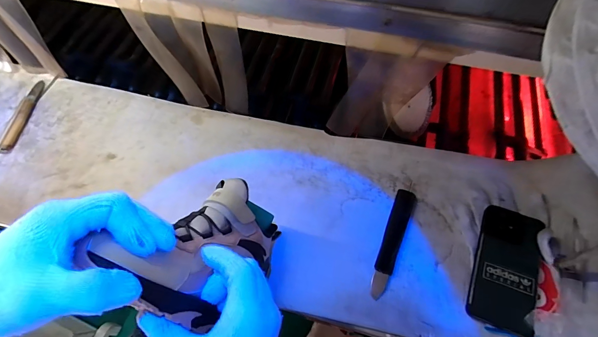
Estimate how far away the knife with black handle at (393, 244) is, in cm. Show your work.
Opposite edges: (409, 190), (374, 298)
True size ≈ 16.8 cm
Size in pixels = sqrt((409 - 374)^2 + (298 - 190)^2) = 114 px
Focal length ≈ 310 px
Depth = focal length * true size / size in pixels = 310 * 16.8 / 114 = 45.7 cm
